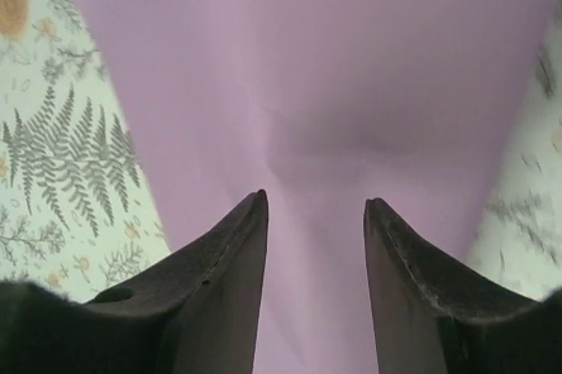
remaining stroke from the gripper tips to the lilac paper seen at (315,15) (centimetres):
10.6
